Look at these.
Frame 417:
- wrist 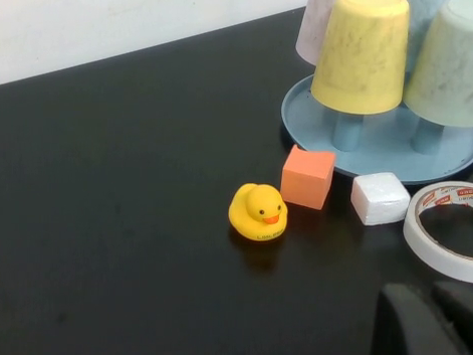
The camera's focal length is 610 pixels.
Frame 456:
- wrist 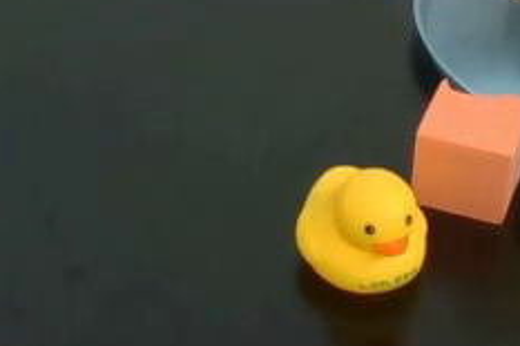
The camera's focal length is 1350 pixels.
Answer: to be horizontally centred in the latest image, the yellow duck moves left.
